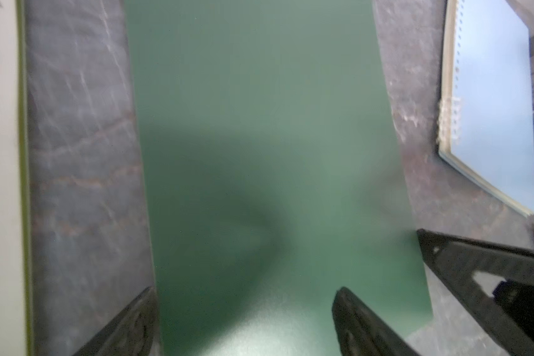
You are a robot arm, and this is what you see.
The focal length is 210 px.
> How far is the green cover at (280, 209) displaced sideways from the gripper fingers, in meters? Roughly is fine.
0.02 meters to the right
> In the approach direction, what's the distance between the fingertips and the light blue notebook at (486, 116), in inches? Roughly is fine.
about 7 inches
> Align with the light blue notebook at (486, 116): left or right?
right
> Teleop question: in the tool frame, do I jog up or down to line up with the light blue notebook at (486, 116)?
up
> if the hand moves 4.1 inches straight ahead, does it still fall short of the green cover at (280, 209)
no
